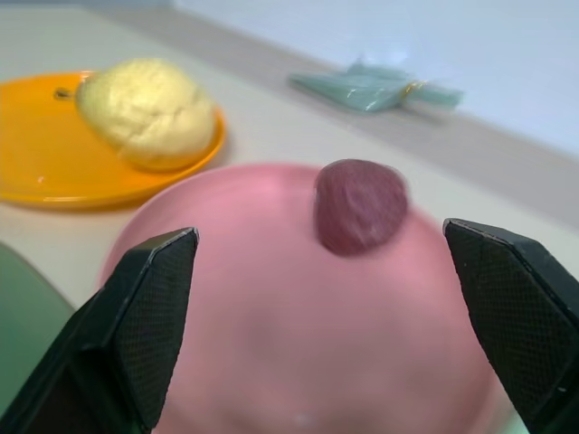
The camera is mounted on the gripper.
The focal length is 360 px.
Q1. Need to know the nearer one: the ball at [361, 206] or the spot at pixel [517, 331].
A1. spot at pixel [517, 331]

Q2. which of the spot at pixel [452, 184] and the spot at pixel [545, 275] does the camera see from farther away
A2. spot at pixel [452, 184]

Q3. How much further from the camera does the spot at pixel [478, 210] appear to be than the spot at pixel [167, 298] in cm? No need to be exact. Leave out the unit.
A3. 22

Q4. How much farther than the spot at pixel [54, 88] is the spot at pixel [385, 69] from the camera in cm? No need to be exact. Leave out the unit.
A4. 18

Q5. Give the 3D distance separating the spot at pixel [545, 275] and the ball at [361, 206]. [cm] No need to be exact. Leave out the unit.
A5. 13

